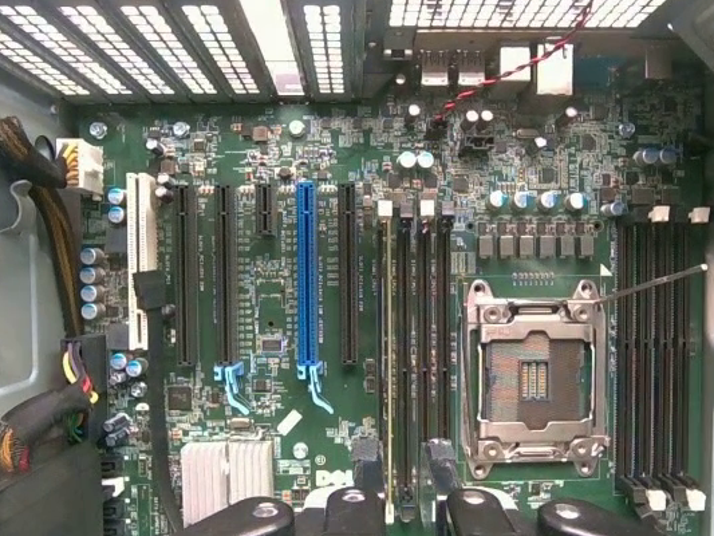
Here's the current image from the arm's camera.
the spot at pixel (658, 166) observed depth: 27.3 centimetres
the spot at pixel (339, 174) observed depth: 27.3 centimetres
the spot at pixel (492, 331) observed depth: 26.4 centimetres
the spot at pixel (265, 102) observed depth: 27.4 centimetres
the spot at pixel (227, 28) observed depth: 19.5 centimetres
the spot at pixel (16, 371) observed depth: 23.0 centimetres
